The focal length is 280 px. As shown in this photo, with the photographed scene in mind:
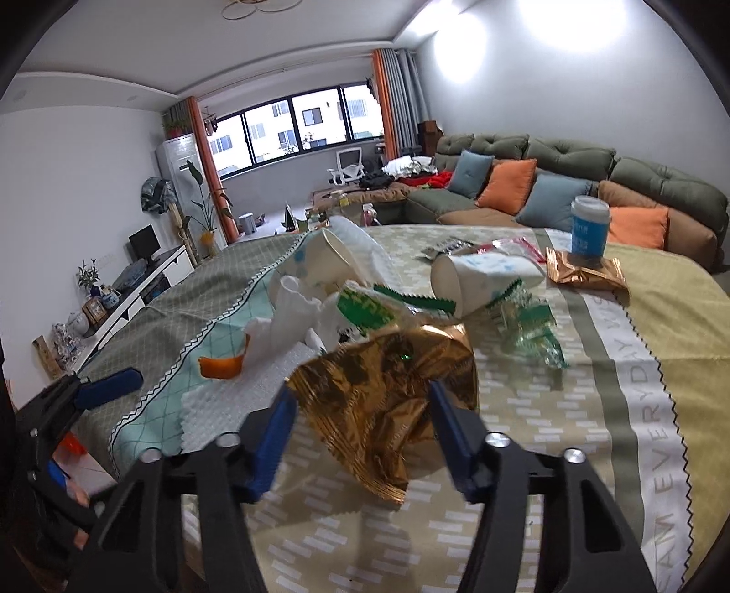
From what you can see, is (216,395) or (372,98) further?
(372,98)

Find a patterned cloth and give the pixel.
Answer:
(593, 433)

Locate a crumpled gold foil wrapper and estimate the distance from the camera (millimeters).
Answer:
[388,402], 130 millimeters

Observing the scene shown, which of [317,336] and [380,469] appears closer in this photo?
[380,469]

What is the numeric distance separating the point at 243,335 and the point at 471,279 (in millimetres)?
209

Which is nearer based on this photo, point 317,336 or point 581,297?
point 317,336

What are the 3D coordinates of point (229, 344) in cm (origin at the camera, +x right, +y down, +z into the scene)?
(-12.7, 2.9, 24.8)

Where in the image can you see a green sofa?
(593, 182)

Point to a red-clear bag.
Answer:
(515, 248)

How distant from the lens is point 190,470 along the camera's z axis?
0.201 ft

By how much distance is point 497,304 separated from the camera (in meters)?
0.19

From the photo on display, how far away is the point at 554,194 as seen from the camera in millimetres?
1083

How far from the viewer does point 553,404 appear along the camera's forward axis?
139 millimetres

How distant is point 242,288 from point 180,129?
3746mm

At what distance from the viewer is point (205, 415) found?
18.0cm

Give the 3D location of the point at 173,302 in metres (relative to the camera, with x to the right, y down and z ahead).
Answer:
(-0.283, -0.018, 0.355)

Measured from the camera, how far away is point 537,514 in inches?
3.54

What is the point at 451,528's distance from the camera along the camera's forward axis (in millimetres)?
99

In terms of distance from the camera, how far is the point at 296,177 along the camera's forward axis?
4195 mm

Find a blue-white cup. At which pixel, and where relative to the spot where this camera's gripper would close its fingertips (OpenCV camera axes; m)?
[588, 230], offset (0.271, -0.137, 0.112)

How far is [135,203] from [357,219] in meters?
2.59

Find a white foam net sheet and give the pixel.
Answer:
[227, 405]

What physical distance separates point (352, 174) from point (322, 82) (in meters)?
1.91
